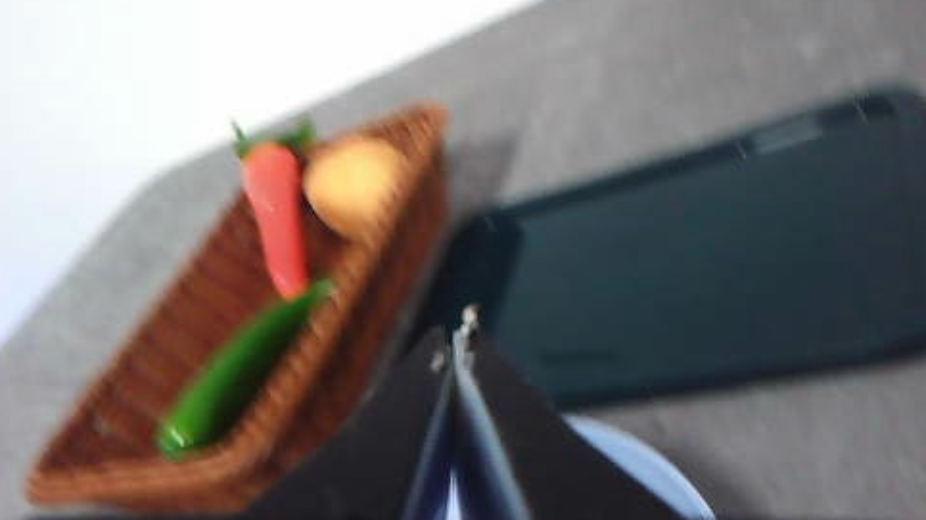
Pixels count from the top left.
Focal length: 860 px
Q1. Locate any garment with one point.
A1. not found

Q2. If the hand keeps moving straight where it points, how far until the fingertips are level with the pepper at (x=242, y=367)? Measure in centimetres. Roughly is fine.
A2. 32 centimetres

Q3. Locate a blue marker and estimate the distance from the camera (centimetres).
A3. can't see any blue marker

